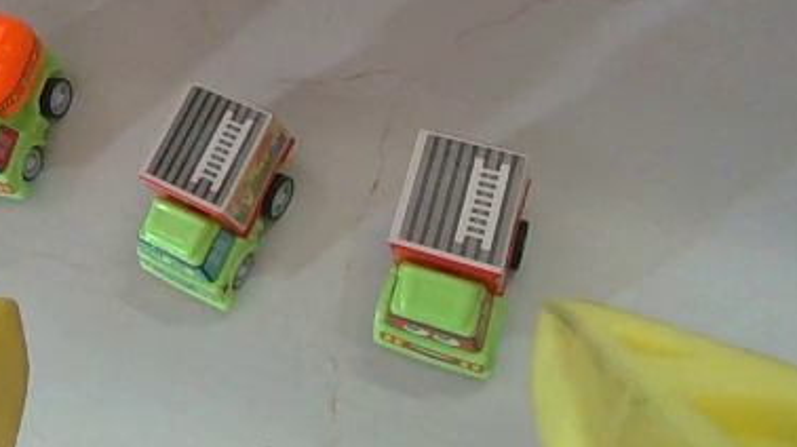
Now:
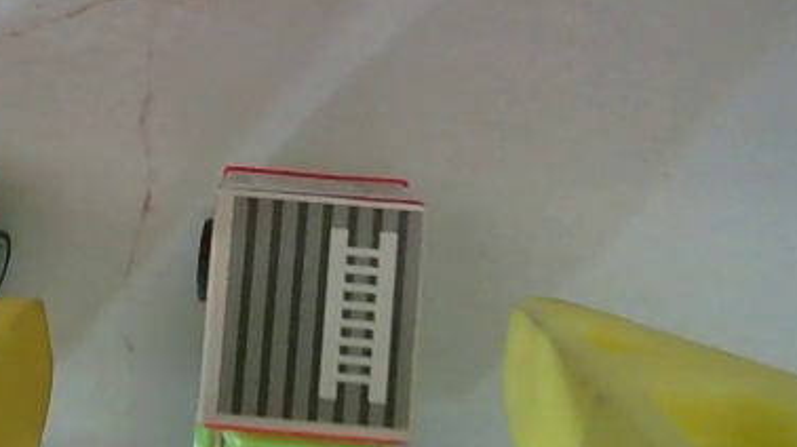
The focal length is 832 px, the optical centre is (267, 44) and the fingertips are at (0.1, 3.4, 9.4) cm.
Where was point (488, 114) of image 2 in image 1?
[591, 172]
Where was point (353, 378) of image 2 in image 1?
[474, 234]
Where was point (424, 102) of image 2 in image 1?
[552, 158]
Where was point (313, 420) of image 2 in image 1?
[448, 252]
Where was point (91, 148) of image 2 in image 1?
[349, 149]
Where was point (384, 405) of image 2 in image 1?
[489, 251]
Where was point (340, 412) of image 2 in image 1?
[464, 251]
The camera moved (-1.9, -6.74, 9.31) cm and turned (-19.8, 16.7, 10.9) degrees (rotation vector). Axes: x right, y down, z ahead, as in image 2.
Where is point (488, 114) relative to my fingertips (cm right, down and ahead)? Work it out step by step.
Same point in image 1: (591, 172)
Lens distortion: small
Without the rotation = (591, 172) rotated by (19.8, -16.7, -10.9) degrees = (326, -156)
Disparity in y = -156 − 114 = -270 px
Pixels from centre = -156 − 44 = -200 px
Depth = (focal length × move down − pixels from centre × move ahead) ÷ disparity = (832 × (-6.74) − (-200) × 9.31) ÷ (-270) = (-5607.68 − (-1862)) ÷ (-270) = -3745.68 ÷ (-270) = 13.9 cm
Right of the camera = (x − centre x) × depth ÷ focal length = (488 − 267) × 13.9 ÷ 832 = 3.7 cm
Down from the camera = (y − centre y) × depth ÷ focal length = (114 − 44) × 13.9 ÷ 832 = 1.2 cm
Offset = (right, down, depth) − fingertips = (3.7, 1.2, 13.9) − (0.1, 3.4, 9.4) = (3.6, -2.2, 4.5) cm
Between the fingers? no
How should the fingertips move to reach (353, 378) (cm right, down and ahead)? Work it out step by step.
Same point in image 1: (474, 234)
Lens distortion: small
Without the rotation = (474, 234) rotated by (19.8, -16.7, -10.9) degrees = (229, -77)
Disparity in y = -77 − 378 = -455 px
Pixels from centre = -77 − 44 = -121 px
Depth = (focal length × move down − pixels from centre × move ahead) ÷ disparity = (832 × (-6.74) − (-121) × 9.31) ÷ (-455) = (-5607.68 − (-1126.51)) ÷ (-455) = -4481.17 ÷ (-455) = 9.8 cm
Right of the camera = (x − centre x) × depth ÷ focal length = (353 − 267) × 9.8 ÷ 832 = 1.0 cm
Down from the camera = (y − centre y) × depth ÷ focal length = (378 − 44) × 9.8 ÷ 832 = 3.9 cm
Offset = (right, down, depth) − fingertips = (1.0, 3.9, 9.8) − (0.1, 3.4, 9.4) = (0.9, 0.5, 0.4) cm
Between the fingers? yes
